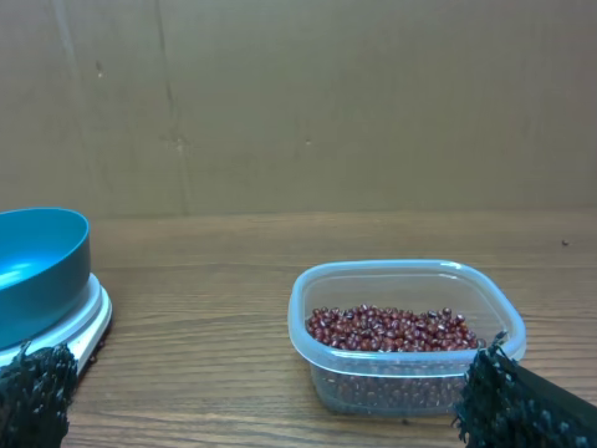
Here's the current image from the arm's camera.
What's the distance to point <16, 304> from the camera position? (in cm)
28.7 cm.
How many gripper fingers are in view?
Two fingers
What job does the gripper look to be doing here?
It seems to be scooping or moving small beads between a container and the scale.
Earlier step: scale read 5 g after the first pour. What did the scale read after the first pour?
5 g
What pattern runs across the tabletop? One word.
Woodgrain
